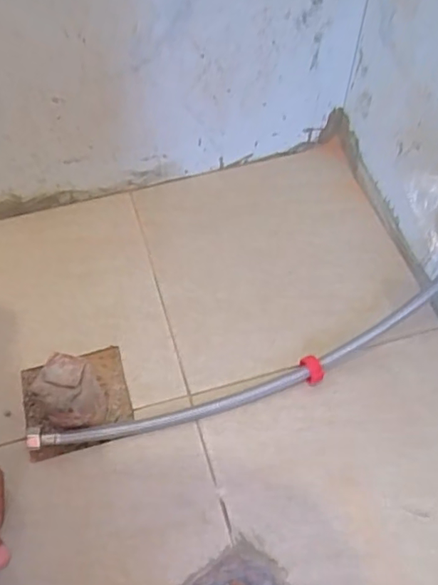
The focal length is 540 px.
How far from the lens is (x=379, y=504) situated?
0.480 metres

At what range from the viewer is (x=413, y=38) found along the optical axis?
54.0 cm

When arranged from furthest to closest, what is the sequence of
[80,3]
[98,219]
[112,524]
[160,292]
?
[98,219], [160,292], [80,3], [112,524]

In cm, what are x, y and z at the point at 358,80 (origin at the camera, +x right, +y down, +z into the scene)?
(16.1, -24.5, 65.9)

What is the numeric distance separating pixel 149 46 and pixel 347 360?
0.378m

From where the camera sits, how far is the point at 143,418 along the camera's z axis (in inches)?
20.89

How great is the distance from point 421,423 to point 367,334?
98mm

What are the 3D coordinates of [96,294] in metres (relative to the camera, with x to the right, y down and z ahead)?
(-0.141, 0.002, 0.617)

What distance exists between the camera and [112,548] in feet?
1.505

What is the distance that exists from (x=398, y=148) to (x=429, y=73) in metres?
0.090

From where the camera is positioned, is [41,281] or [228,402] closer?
[228,402]

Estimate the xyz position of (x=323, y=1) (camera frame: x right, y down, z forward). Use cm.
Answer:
(10.6, -29.4, 58.2)

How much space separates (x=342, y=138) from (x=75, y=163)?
0.335m

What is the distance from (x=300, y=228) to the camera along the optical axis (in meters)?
0.669

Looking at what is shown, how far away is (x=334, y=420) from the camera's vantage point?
1.732 ft

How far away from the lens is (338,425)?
525mm

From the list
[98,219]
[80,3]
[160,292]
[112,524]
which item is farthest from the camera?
[98,219]

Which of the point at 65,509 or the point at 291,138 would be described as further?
the point at 291,138

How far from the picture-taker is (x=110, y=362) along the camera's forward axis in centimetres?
57.2

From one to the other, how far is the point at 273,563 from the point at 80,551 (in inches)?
6.65

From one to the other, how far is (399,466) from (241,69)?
443 millimetres

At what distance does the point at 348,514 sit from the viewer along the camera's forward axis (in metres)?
0.476

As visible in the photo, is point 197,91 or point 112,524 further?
point 197,91
